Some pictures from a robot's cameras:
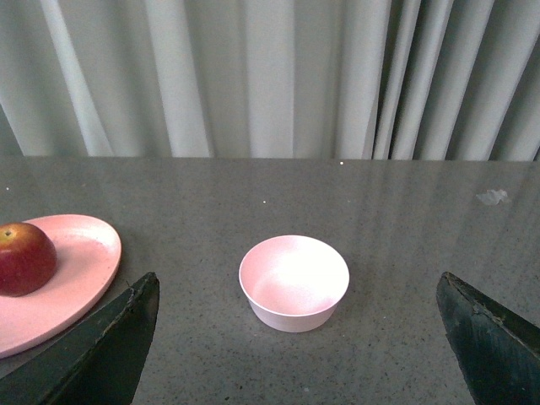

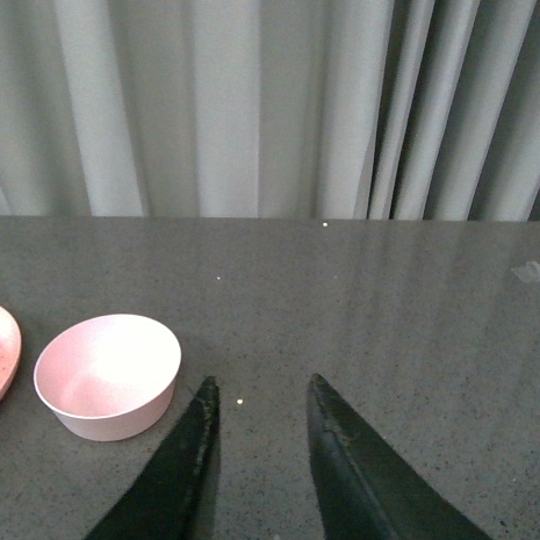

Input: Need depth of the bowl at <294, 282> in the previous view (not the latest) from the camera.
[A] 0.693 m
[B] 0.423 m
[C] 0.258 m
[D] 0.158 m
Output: B
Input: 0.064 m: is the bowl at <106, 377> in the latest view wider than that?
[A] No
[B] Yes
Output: B
